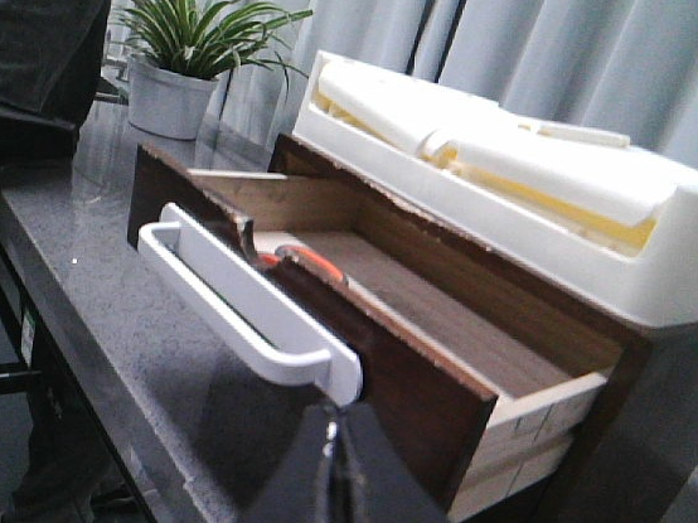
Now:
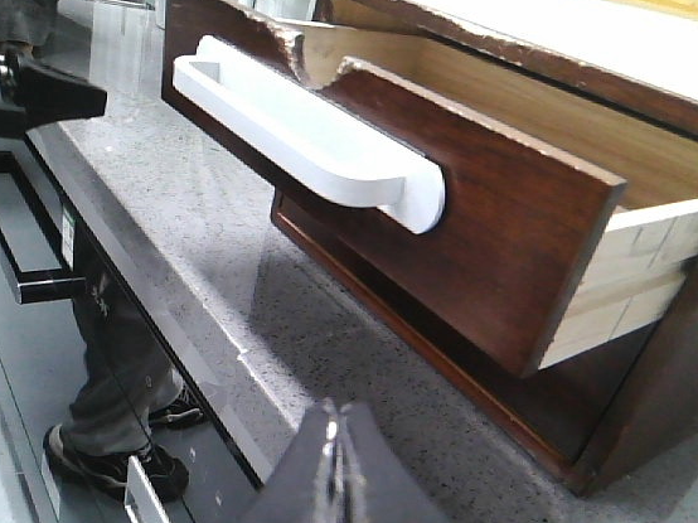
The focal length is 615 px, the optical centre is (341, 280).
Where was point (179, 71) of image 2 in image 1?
[143, 240]
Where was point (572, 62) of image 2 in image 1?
[480, 247]
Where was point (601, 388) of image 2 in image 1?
out of view
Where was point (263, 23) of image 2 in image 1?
[220, 206]
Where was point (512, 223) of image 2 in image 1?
[414, 413]
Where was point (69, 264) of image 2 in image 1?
[27, 361]
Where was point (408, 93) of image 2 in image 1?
[334, 293]
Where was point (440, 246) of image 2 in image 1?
hidden
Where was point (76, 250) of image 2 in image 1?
[34, 351]
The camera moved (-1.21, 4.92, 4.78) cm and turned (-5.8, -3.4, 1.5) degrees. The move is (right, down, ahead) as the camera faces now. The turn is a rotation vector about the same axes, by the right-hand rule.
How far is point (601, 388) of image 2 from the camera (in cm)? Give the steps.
In image 1: out of view, so can't triangulate
Estimated depth ≈ 32.0 cm
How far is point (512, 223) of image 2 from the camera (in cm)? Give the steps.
In image 1: (414, 413)
Lens distortion: small
Corrected for the turn = (414, 413) rotated by (5.8, 3.4, -1.5) degrees = (452, 347)
Parallax in y = 347 - 223 = 124 px
Pixels from centre = 347 - 280 = 67 px
Depth = (focal length · move down - pixels from centre · move ahead) / parallax = (615 · 4.92 - 67 · 4.78) / 124 = (3025.8 - 320.26) / 124 = 2705.54 / 124 = 21.8 cm
